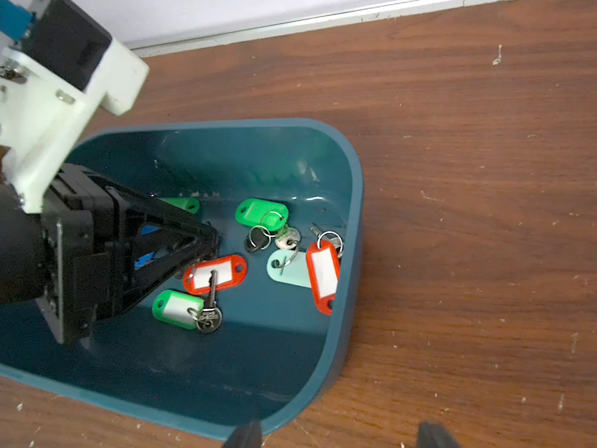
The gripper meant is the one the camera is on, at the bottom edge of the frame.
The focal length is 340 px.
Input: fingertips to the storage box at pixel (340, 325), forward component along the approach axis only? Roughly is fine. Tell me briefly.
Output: The storage box at pixel (340, 325): 7 centimetres.
